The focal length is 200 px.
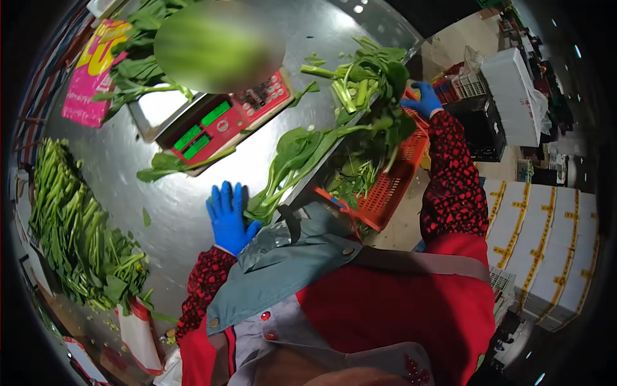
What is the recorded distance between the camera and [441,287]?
14.0 centimetres

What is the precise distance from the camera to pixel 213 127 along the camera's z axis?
36.1 cm

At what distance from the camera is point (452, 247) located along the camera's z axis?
0.591 feet

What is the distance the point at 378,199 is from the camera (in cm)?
82.3

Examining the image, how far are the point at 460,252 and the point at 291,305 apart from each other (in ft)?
0.66

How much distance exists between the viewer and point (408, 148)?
810 millimetres

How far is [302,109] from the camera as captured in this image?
44.4cm

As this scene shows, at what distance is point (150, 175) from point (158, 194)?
50mm

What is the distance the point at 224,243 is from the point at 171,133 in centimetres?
26.0

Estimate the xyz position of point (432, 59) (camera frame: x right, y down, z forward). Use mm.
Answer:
(1133, -1197, 1266)

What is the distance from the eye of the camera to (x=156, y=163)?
0.36 meters

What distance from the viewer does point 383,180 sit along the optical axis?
2.819 feet

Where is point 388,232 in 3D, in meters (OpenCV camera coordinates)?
(0.611, 0.344, 1.423)

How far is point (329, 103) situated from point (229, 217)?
0.36m

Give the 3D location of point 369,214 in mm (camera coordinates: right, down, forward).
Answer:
(252, 108, 795)

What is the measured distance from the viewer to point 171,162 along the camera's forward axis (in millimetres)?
338

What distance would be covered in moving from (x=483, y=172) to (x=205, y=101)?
2.39m

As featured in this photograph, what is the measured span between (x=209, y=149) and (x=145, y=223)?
27.4 centimetres
